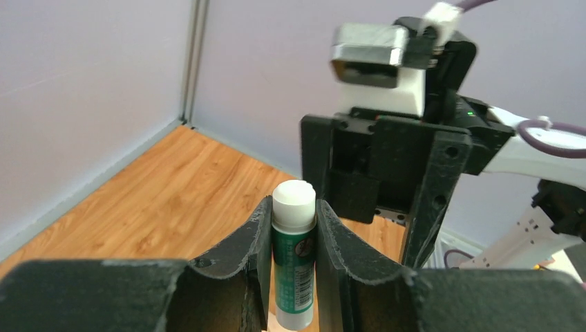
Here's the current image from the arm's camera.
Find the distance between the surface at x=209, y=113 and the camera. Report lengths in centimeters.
87 cm
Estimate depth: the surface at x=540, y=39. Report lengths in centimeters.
58 cm
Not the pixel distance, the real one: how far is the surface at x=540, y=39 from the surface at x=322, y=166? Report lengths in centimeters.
63 cm
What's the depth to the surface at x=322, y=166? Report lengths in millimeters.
211 mm
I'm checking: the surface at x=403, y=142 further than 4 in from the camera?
Yes
